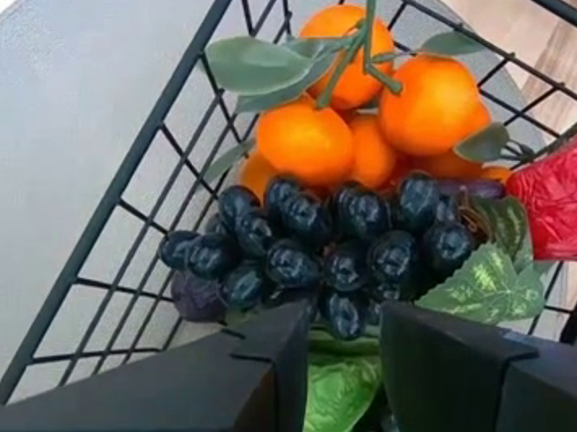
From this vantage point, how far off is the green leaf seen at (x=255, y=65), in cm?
20.7 cm.
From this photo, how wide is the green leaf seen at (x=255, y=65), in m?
0.021 m.
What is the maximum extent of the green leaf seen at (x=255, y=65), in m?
0.039 m.
